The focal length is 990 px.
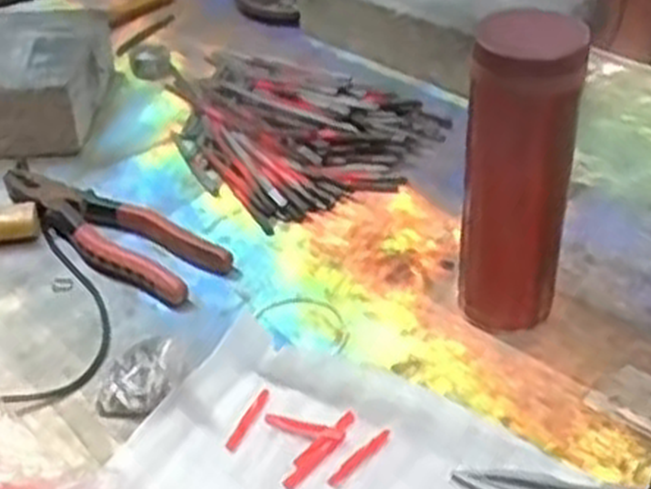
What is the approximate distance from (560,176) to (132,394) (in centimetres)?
26.9

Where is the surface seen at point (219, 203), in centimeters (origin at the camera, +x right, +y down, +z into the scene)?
(-7.7, -3.0, 71.9)

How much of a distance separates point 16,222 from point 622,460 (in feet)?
1.383

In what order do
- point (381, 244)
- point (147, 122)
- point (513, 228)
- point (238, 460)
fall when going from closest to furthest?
1. point (238, 460)
2. point (513, 228)
3. point (381, 244)
4. point (147, 122)

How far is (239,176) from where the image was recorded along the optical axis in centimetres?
73.0

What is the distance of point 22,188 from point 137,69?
0.214 m

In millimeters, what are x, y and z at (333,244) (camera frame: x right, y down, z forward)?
(6, 0, 675)

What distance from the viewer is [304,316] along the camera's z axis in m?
0.615

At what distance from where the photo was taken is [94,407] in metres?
0.554

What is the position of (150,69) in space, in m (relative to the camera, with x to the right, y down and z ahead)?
(-0.158, -0.158, 0.893)

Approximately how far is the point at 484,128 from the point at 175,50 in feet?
1.605

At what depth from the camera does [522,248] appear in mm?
582

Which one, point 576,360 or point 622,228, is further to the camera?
point 622,228

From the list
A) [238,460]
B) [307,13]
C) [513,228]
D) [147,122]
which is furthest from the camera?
[307,13]

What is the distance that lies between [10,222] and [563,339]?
0.376 m

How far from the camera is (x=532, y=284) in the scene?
1.947 ft

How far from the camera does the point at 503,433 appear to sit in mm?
528

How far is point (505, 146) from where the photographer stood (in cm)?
54.1

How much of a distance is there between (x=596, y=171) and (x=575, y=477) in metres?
0.310

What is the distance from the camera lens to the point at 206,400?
1.827ft

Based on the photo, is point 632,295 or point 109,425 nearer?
point 109,425

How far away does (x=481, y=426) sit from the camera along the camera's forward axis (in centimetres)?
53.0
